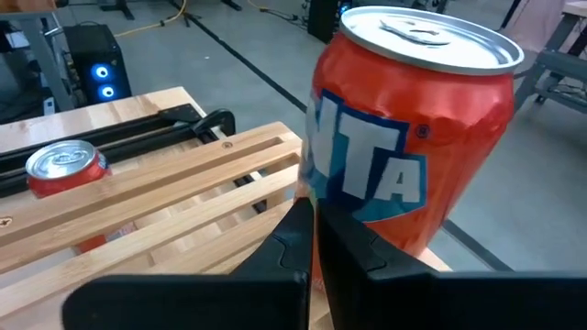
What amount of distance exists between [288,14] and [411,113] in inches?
168.56

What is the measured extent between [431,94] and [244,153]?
6.84 inches

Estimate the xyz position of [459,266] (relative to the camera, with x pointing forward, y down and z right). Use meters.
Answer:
(1.318, 0.466, 0.752)

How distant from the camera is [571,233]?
4.929ft

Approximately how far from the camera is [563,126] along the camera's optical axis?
90.90 inches

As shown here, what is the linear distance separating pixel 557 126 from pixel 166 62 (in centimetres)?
329.7

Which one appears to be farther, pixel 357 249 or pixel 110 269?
pixel 110 269

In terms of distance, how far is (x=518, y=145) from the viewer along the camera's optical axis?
2.074m

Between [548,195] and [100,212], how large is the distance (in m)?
2.217

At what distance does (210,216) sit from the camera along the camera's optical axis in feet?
0.600

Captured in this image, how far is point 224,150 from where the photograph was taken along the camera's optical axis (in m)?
0.232

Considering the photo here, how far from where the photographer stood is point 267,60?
2.843 metres

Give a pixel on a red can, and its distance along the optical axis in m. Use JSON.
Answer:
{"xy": [64, 165], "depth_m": 0.272}

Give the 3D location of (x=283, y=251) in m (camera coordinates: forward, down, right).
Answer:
(0.066, 0.020, -0.002)

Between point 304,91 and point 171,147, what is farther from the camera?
point 304,91

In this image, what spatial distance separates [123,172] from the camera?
8.13 inches

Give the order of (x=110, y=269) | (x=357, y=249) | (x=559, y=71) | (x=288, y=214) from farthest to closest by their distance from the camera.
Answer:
(x=559, y=71), (x=110, y=269), (x=288, y=214), (x=357, y=249)

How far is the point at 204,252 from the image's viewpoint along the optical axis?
0.164 metres
